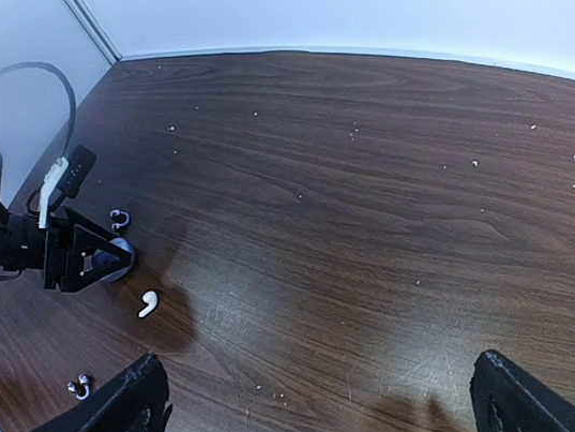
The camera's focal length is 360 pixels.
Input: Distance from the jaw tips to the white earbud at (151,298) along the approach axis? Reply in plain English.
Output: Something like 204 mm.
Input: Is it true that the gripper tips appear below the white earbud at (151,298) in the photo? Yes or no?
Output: Yes.
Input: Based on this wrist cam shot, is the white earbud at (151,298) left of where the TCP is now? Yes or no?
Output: yes
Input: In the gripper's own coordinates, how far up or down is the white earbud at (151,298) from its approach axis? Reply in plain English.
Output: Shift 158 mm down.
